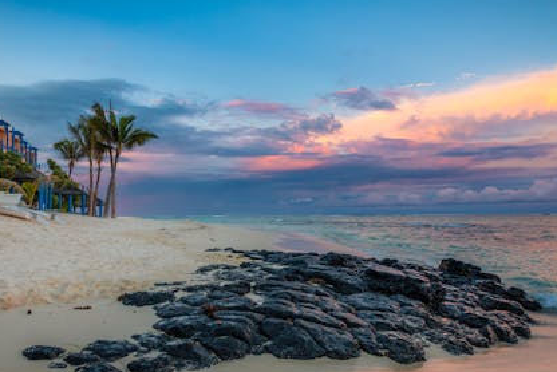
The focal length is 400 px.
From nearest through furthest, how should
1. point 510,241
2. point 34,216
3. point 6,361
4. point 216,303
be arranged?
point 6,361 < point 216,303 < point 34,216 < point 510,241

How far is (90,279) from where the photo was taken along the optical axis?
28.0 ft

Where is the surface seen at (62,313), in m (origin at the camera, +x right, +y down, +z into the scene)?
(-3.57, 2.12, 6.36)

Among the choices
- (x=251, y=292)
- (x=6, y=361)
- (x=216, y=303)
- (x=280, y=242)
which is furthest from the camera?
(x=280, y=242)

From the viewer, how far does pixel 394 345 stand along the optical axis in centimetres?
582

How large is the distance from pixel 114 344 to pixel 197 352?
3.74 ft

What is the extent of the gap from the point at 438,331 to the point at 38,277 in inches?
312

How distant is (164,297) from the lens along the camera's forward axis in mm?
7558

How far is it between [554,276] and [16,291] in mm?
17732

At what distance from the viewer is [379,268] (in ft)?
33.8

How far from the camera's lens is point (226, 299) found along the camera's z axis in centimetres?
732

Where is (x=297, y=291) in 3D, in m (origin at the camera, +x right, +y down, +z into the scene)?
(0.40, 2.20, 8.11)

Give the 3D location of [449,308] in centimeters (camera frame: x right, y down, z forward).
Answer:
(364, 264, 839)

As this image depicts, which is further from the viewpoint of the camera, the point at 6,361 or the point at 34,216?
the point at 34,216

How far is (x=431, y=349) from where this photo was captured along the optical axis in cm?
625

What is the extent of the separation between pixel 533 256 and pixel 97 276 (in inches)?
880

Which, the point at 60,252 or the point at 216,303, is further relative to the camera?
the point at 60,252

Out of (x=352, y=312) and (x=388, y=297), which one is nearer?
(x=352, y=312)

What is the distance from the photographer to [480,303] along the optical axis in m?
9.58

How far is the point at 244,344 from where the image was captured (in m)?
5.36

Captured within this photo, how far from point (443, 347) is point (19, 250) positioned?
10582 millimetres

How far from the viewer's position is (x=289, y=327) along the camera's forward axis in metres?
5.81

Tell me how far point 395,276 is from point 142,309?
589cm
